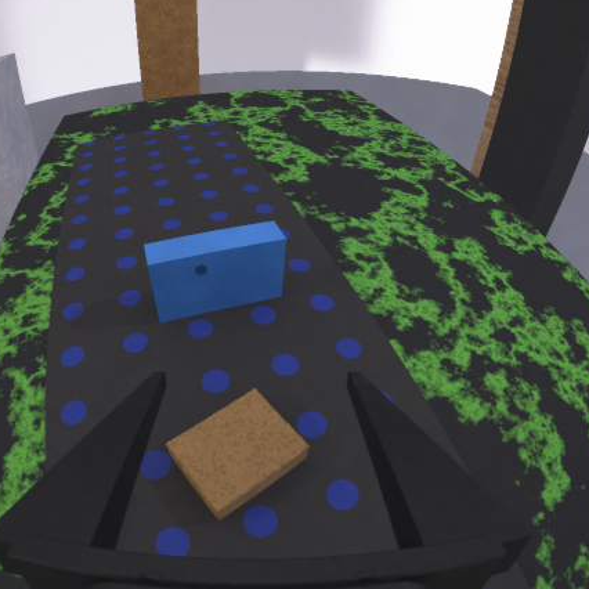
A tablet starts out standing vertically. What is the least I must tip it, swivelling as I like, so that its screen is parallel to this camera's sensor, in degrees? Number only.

43

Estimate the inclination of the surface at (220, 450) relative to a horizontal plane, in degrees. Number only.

0

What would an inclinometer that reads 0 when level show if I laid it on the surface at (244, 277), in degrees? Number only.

90

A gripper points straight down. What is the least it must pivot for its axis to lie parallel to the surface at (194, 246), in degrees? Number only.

90

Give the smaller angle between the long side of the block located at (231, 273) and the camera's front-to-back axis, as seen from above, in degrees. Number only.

64

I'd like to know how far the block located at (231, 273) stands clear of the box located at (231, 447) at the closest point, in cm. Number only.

7.6

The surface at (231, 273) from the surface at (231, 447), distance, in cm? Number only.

11.1

